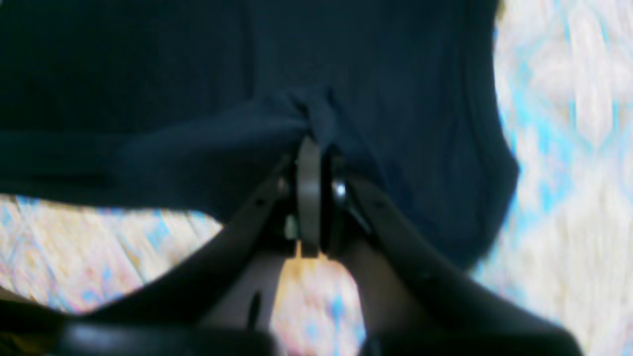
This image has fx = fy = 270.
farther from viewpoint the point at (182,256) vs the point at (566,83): the point at (182,256)
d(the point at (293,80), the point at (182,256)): 199 mm
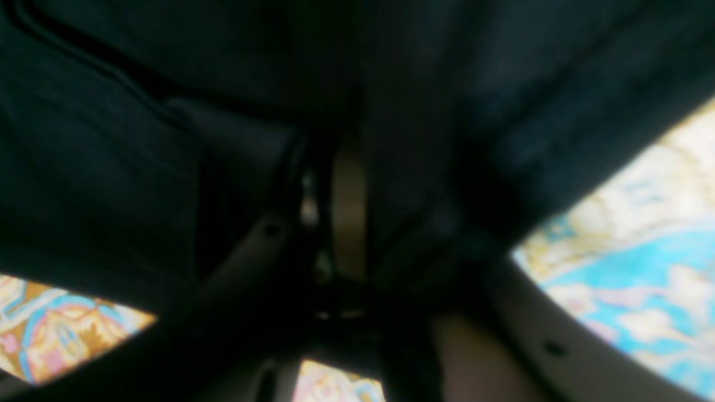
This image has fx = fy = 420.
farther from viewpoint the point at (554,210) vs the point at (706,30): the point at (554,210)
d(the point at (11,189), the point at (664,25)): 252 mm
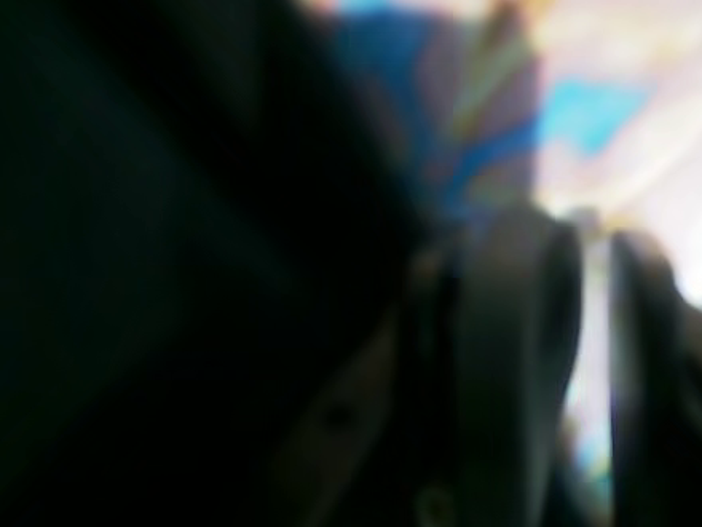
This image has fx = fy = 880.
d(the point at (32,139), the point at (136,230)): 16 mm
